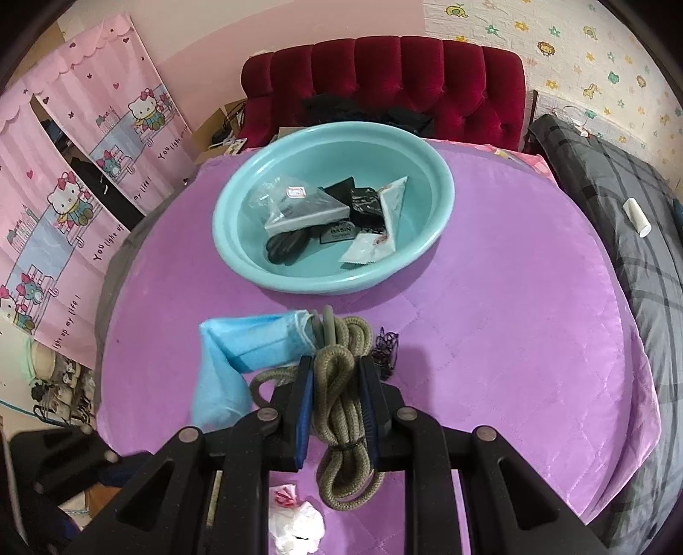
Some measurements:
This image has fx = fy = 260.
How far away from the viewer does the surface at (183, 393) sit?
Looks like 285 mm.
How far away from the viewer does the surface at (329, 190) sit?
Looks like 329 mm.
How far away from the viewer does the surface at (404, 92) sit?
Looks like 798 mm.
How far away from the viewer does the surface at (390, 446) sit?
Looks like 68 mm.
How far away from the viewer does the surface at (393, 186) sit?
Looks like 300 mm.
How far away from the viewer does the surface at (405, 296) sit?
Looks like 288 mm.
